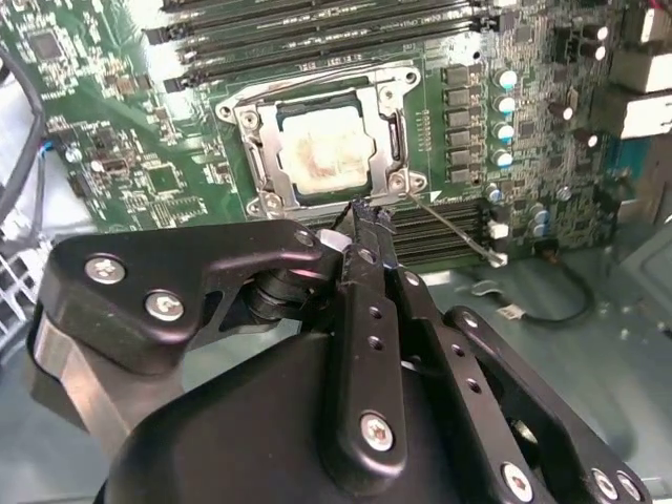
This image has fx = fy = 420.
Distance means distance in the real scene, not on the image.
The direct distance between the spot at pixel column 317, row 293 and the spot at pixel column 119, row 483 works out to 69 millimeters.
As far as I can tell, the spot at pixel column 386, row 277 is 125 millimeters from the camera.
The spot at pixel column 351, row 310 appears at a camera distance of 89 millimeters.
As for the spot at pixel column 119, row 483 and the spot at pixel column 89, row 186, the farther away is the spot at pixel column 89, row 186.
